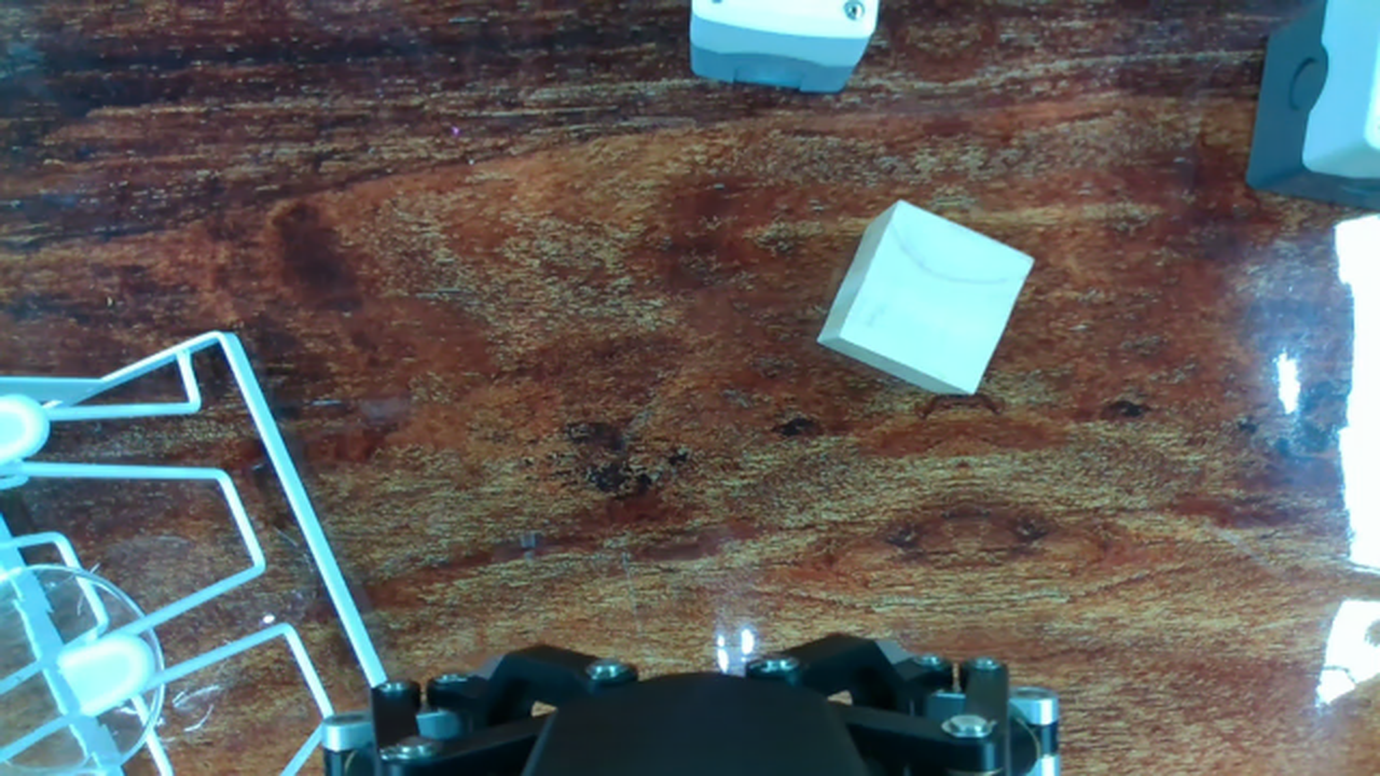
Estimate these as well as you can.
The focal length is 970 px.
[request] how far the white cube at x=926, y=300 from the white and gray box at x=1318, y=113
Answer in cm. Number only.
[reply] 18.5
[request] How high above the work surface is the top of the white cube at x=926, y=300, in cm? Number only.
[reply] 6.1
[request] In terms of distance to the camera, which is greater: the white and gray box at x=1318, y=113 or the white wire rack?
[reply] white and gray box
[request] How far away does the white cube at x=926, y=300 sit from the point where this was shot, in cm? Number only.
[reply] 38.5
